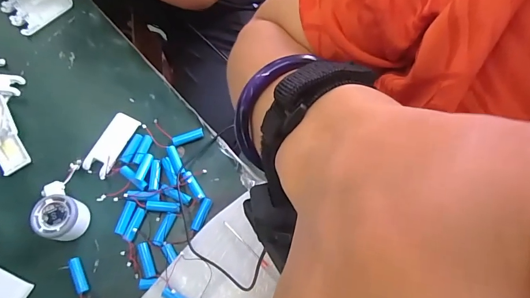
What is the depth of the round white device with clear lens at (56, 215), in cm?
48.7
